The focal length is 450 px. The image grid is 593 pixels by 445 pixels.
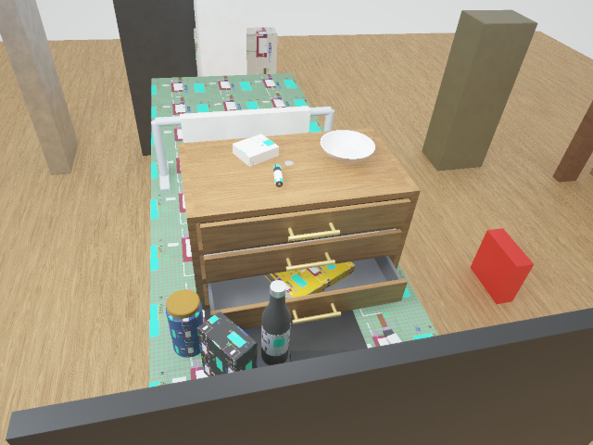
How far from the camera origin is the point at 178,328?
35.83 inches

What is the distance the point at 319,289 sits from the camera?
1.109m

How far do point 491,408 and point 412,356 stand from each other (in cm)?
18.1

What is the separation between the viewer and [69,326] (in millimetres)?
2049

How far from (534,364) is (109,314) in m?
2.034

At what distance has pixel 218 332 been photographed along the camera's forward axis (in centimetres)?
85.1

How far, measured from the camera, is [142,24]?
2590mm

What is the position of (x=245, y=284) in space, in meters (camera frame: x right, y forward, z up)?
(-0.130, 1.129, -0.156)

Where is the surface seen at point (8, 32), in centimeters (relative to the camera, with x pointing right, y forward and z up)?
(-149.8, 232.9, 98.7)

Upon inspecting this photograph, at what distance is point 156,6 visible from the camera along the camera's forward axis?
254.8cm

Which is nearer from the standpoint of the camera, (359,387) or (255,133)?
(359,387)

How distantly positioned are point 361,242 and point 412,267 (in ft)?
4.955

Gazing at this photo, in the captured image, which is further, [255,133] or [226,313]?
[255,133]

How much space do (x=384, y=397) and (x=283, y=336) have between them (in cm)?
52.9

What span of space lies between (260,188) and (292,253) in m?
0.165

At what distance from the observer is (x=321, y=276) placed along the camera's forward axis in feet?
3.700

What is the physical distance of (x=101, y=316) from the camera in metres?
2.102

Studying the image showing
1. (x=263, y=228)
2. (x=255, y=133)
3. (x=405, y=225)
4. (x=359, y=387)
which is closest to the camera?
(x=359, y=387)

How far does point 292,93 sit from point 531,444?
5.598ft

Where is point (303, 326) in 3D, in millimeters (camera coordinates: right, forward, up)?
(17, 1065, -248)

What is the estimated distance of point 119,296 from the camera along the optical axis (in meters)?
2.199

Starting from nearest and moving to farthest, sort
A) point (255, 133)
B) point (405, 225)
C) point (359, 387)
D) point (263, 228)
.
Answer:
point (359, 387)
point (263, 228)
point (405, 225)
point (255, 133)

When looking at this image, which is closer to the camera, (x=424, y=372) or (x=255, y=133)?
(x=424, y=372)
